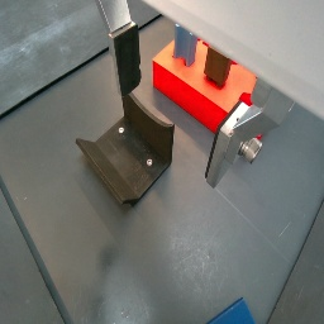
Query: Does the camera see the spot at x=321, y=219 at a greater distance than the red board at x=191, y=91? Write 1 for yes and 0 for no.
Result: 0
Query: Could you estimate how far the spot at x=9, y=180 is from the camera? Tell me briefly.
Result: Roughly 32.9 centimeters.
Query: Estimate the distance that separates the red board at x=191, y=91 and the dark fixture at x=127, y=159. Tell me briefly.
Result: Straight line: 15.0 centimeters.
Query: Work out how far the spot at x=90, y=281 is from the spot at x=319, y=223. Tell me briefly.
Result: approx 33.1 centimeters
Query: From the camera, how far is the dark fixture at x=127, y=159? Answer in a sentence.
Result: I'd say 34.0 centimeters.
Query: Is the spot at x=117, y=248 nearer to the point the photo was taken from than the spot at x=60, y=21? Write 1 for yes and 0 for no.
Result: 1
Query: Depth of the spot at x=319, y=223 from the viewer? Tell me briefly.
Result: 28.5 centimeters from the camera.
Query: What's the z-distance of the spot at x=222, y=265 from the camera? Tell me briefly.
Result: About 27.3 centimeters from the camera.
